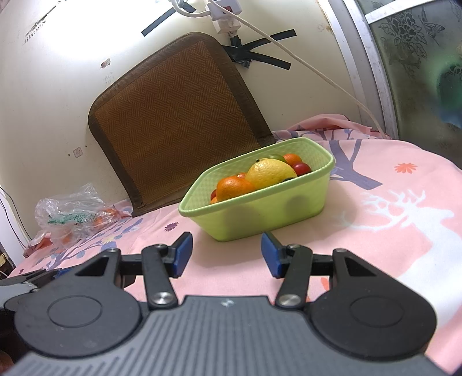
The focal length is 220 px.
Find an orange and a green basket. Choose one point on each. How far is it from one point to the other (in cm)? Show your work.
Orange: at (234, 186), depth ≈ 21.6 cm
Green basket: at (303, 202), depth ≈ 19.9 cm
Gap in the image plane ≈ 6.9 cm
Depth gap = 21.6 - 19.9 = 1.7 cm
Straight-line distance = √(gap in the image plane² + depth gap²) = √(6.9² + 1.7²) = 7.1 cm
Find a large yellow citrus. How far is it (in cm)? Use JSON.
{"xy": [271, 173], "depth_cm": 22.7}
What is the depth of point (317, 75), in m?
0.438
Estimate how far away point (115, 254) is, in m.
0.081
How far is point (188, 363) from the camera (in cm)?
3.4
